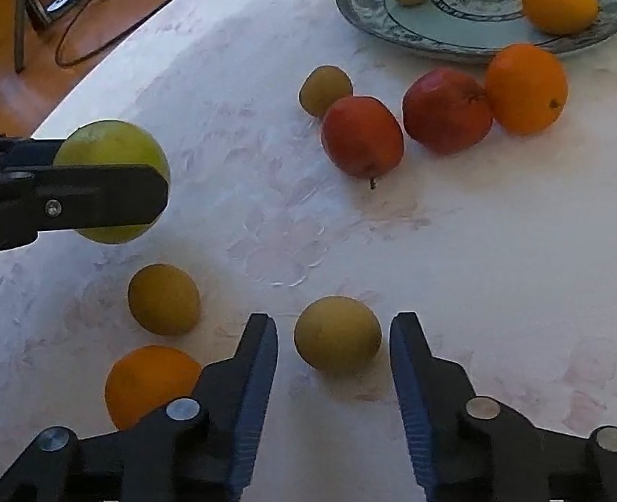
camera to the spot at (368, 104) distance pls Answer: 153 millimetres
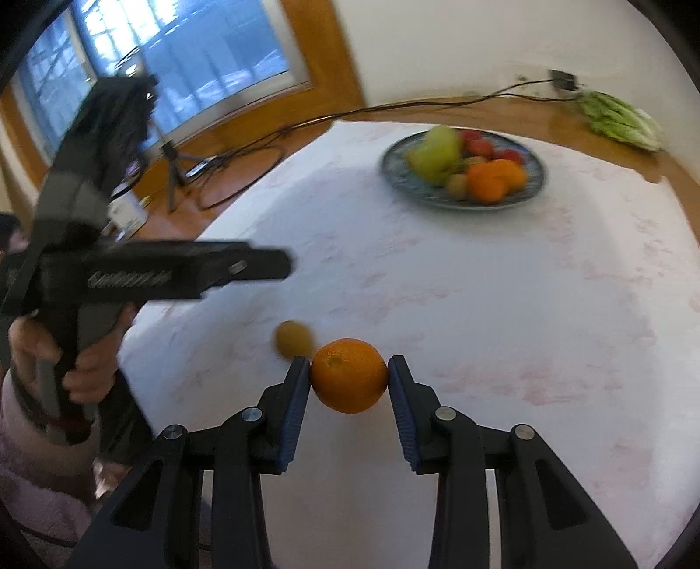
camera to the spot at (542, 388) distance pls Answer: 116 millimetres
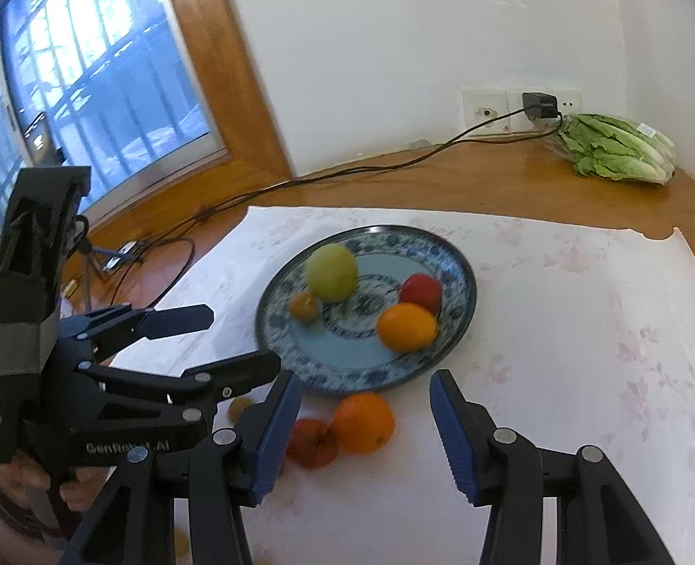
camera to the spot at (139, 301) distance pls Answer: 396 millimetres
